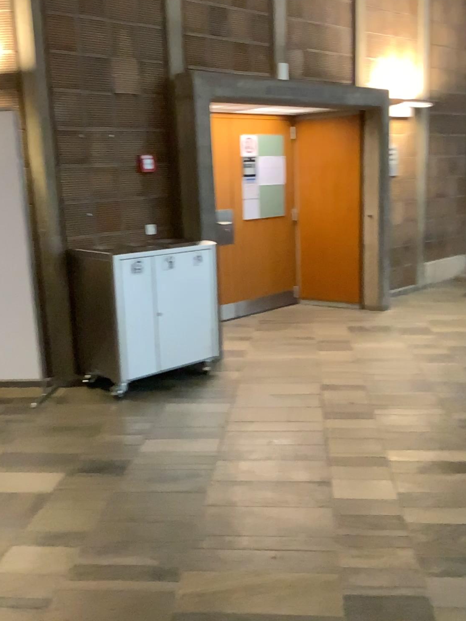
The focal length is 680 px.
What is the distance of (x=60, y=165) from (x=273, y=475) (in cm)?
273

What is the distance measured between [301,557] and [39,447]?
182 cm

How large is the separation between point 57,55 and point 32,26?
1.09 ft

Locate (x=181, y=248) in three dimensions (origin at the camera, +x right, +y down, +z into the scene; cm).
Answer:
(-38, -46, 498)

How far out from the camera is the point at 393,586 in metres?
2.47

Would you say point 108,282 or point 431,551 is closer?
point 431,551

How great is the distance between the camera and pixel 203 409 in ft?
14.4

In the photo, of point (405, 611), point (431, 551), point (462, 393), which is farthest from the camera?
point (462, 393)

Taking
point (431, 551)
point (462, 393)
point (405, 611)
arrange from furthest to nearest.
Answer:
point (462, 393) > point (431, 551) > point (405, 611)

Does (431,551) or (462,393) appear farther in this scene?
(462,393)

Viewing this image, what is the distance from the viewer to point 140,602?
2443 mm

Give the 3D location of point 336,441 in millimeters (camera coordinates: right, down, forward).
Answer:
(584, 737, 3806)

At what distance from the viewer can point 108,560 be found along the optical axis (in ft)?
8.89

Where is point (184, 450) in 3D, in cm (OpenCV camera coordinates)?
(-27, 78, 376)

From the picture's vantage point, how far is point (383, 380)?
4.83 m

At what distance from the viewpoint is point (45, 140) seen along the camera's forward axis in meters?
4.64

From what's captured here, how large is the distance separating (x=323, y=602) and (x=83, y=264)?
304 cm

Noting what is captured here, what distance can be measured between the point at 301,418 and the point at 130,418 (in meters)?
1.07

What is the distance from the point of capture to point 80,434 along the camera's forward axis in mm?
4031

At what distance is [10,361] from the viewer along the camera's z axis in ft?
15.5

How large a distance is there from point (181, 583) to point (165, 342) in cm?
255

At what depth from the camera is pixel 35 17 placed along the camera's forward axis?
4.54m
